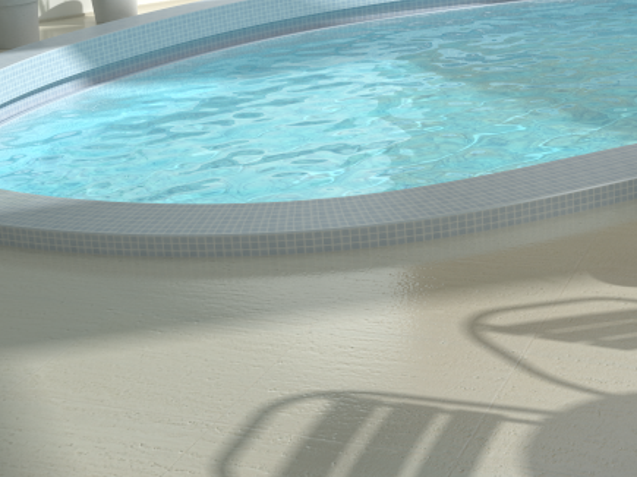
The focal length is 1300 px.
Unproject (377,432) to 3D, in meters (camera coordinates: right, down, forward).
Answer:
(0.14, 0.46, 3.16)

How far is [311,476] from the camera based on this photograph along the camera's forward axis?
298cm

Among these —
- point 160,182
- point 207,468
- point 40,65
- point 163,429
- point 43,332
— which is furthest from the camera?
point 40,65

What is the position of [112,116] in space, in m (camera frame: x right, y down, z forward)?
(-1.24, -0.74, 7.73)

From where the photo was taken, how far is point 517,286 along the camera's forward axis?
13.1ft

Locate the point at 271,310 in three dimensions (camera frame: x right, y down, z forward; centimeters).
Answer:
(-14, 22, 393)

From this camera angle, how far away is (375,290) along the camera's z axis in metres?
4.03

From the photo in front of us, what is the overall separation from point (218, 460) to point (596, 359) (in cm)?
105

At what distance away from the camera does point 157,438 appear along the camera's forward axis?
3.19m

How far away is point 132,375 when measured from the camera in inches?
140

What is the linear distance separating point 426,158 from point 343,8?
3959 millimetres

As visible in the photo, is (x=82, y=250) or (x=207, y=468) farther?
(x=82, y=250)

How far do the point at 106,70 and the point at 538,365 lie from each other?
588 centimetres

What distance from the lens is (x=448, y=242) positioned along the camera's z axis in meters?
4.41

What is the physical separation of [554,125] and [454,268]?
2.77 m

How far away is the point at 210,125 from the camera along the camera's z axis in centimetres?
732

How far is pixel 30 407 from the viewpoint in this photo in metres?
3.39

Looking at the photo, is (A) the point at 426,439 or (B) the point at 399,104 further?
(B) the point at 399,104

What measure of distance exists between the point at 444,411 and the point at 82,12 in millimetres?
7429

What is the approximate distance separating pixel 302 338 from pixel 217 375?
1.02ft

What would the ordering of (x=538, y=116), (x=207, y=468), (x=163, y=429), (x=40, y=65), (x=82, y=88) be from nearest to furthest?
(x=207, y=468) < (x=163, y=429) < (x=538, y=116) < (x=40, y=65) < (x=82, y=88)

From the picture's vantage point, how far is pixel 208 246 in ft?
14.5
